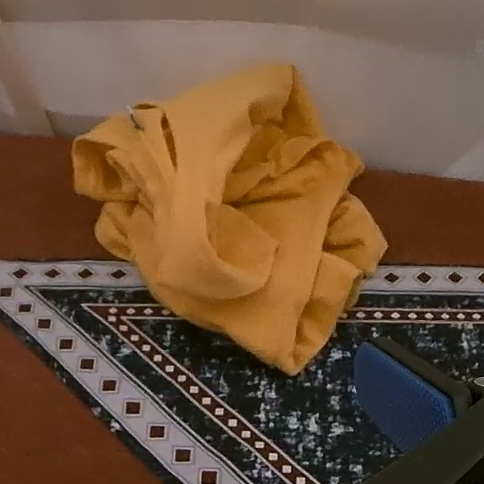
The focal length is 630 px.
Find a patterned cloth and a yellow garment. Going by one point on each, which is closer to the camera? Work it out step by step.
Patterned cloth: pixel (240, 435), depth ≈ 30.9 cm
Yellow garment: pixel (226, 197), depth ≈ 37.4 cm
Depths: 30.9 < 37.4
Answer: patterned cloth
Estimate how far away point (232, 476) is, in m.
0.292
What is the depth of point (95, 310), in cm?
37.7
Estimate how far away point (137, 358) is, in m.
0.349
